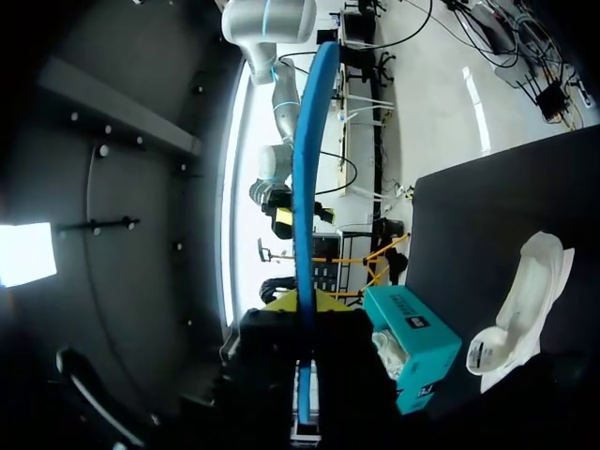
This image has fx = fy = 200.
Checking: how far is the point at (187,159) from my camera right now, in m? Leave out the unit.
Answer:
2.79
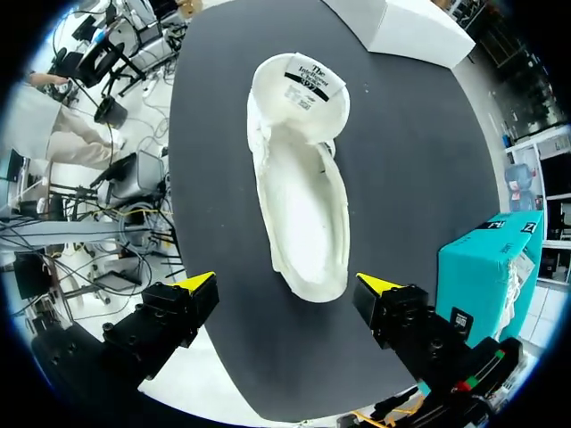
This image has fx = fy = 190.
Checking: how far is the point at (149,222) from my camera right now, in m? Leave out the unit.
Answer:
0.84
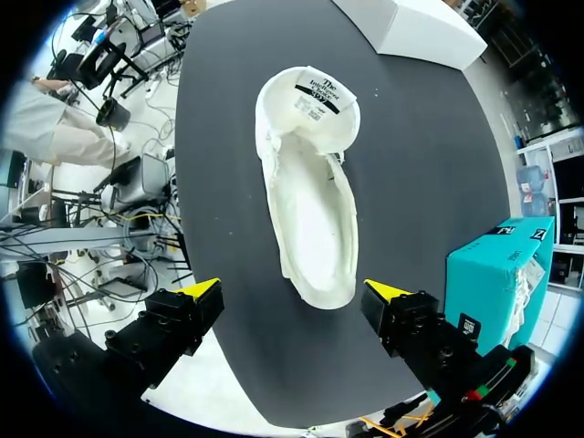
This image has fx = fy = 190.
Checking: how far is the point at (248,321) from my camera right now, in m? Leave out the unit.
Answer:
0.26
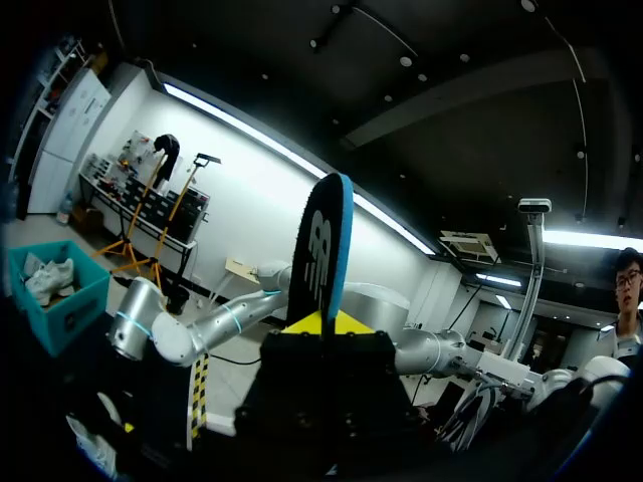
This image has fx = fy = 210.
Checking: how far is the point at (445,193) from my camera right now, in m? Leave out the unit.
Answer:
3.23
